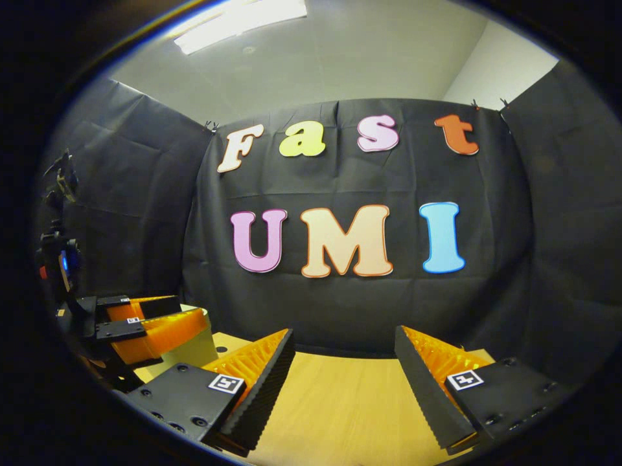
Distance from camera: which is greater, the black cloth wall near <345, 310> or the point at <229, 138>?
The point at <229, 138>, by depth.

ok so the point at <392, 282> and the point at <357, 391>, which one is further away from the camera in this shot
The point at <392, 282>.

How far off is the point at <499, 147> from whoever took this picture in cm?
About 63.3 centimetres.

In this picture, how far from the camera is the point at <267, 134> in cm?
The depth is 106.5 centimetres.

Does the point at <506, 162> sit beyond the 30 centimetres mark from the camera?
yes

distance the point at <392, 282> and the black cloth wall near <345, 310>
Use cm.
I get 22.3 centimetres.

